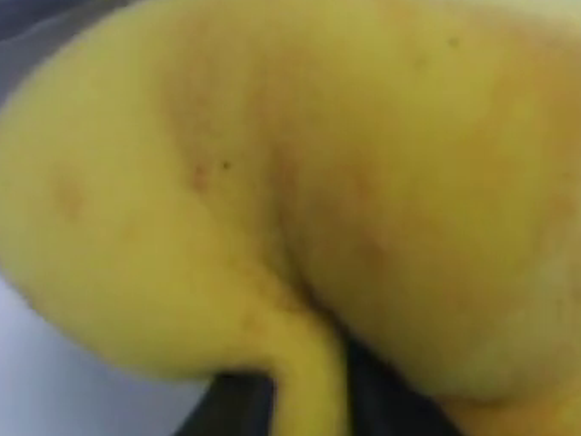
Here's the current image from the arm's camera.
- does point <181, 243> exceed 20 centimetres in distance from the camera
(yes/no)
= No
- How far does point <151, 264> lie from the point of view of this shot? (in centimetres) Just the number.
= 10.3
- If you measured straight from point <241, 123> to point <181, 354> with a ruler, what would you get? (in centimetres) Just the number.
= 3.0
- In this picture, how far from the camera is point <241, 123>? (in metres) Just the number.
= 0.109
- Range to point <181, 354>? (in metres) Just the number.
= 0.104
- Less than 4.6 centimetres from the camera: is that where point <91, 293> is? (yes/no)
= No
